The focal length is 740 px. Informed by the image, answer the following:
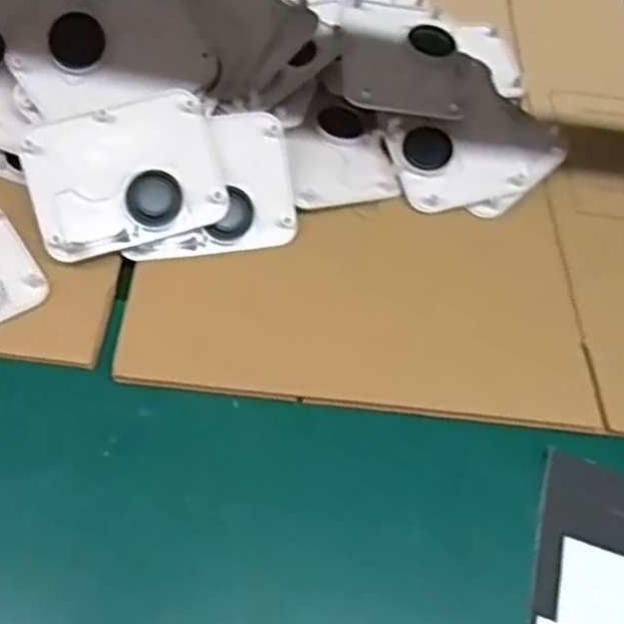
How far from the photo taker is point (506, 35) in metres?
0.690

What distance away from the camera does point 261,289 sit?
1.656ft

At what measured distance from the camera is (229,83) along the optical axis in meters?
0.547

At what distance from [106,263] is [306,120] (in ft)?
0.646

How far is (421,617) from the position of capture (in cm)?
40.8

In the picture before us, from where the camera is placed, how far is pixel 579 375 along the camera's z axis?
49.8cm

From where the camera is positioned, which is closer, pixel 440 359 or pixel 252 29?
pixel 440 359

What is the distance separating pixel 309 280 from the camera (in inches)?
20.30

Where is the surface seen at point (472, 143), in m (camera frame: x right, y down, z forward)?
(0.120, -0.128, 0.576)

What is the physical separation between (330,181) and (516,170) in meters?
0.140

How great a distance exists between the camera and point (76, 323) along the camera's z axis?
465mm

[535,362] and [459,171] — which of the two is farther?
[459,171]

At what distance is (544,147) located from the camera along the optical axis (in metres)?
0.582

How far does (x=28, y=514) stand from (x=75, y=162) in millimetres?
229

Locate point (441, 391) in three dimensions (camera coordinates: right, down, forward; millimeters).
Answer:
(80, 49, 481)

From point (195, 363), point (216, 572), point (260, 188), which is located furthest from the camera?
point (260, 188)

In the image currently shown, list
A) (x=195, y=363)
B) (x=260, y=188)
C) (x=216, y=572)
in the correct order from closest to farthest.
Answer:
(x=216, y=572) < (x=195, y=363) < (x=260, y=188)

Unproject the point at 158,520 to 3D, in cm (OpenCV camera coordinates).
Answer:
(-8.7, 11.7, 41.6)

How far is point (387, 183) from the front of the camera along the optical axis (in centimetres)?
56.9

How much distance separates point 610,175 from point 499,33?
17.3 centimetres

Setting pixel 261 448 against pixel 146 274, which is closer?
pixel 261 448

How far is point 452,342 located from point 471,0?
0.387 m

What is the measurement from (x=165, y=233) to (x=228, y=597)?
0.232 meters
